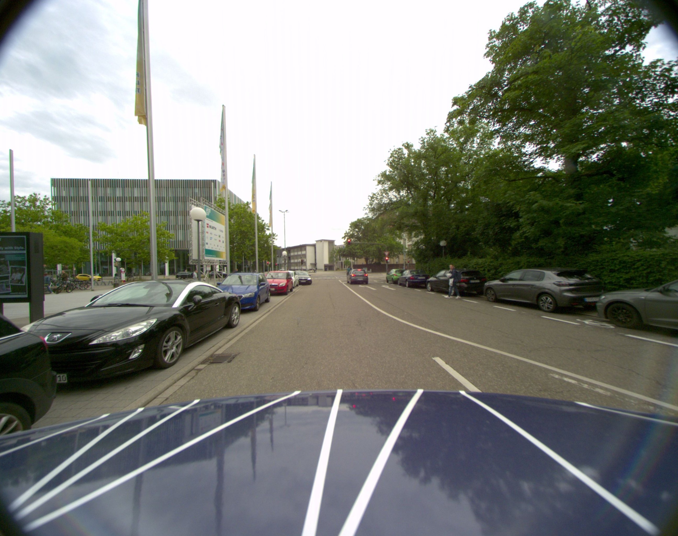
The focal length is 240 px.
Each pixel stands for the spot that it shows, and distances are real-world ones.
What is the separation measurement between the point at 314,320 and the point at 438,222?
21275mm

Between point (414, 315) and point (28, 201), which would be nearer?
point (414, 315)

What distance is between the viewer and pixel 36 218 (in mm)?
31540

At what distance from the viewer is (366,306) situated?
1017 cm

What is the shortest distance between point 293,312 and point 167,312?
552 cm

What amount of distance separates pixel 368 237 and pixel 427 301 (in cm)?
5675

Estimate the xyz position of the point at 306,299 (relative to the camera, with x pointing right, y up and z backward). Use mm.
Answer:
(-1925, -1622, -13559)

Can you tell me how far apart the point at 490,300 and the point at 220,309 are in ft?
34.5

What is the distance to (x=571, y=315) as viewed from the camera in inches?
302

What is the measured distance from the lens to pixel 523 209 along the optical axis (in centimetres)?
1048

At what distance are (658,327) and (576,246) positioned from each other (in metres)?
8.37

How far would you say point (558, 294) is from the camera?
738 centimetres

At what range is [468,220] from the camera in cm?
1977

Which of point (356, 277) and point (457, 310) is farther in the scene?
point (356, 277)

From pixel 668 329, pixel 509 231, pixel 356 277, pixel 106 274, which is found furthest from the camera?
pixel 106 274

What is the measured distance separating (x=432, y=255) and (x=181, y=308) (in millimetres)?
22947

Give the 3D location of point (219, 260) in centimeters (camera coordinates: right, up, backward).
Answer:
(-759, 65, -1490)

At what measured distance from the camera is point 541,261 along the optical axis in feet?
38.0

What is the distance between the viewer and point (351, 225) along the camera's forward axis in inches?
2773

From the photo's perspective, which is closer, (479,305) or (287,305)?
(479,305)

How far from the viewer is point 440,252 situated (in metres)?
24.0

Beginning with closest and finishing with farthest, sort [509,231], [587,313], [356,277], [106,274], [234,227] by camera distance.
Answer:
[587,313] < [509,231] < [356,277] < [234,227] < [106,274]

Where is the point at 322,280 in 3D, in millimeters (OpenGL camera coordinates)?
(-2488, -1415, -32600)
